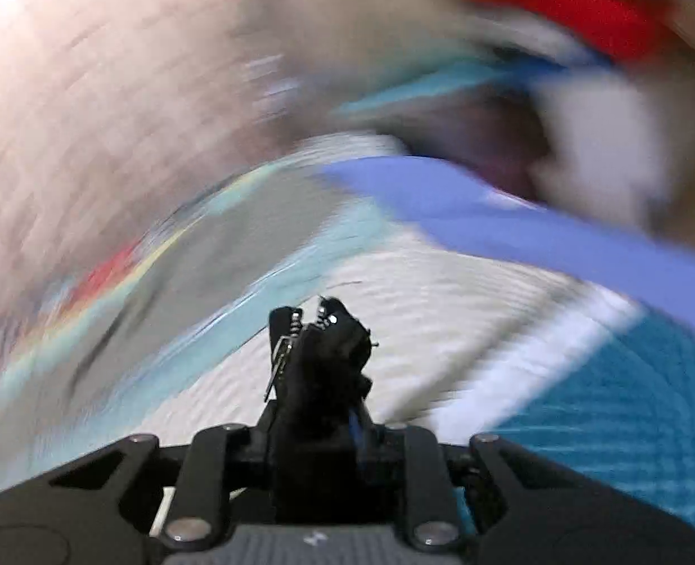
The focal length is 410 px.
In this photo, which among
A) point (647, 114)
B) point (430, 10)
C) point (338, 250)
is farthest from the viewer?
point (338, 250)

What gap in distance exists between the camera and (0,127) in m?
0.98

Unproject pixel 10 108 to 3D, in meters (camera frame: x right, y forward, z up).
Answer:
(-1.113, 0.984, 0.619)

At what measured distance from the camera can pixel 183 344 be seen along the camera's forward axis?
1.907ft

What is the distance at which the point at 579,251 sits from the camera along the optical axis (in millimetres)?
329

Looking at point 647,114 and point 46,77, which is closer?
point 647,114

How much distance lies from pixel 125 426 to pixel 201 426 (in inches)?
7.33

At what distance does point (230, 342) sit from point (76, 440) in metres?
0.32

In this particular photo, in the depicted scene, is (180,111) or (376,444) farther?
(180,111)

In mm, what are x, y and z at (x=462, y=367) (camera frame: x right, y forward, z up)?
(83, 289, -59)

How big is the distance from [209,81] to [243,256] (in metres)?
0.90

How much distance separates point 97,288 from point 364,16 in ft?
2.66

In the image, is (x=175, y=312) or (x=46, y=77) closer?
(x=175, y=312)

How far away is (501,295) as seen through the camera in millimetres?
332

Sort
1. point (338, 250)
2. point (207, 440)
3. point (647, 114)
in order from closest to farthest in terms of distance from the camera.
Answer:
point (207, 440), point (647, 114), point (338, 250)

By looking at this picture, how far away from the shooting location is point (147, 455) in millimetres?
73

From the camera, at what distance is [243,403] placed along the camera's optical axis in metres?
0.40

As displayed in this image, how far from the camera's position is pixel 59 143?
3.590ft

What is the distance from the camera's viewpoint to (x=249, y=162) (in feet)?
4.52

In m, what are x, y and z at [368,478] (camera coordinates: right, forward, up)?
(0.005, 0.083, -0.042)

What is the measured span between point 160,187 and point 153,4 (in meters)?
0.66

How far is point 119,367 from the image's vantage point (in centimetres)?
59.9

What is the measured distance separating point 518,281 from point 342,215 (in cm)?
32.8
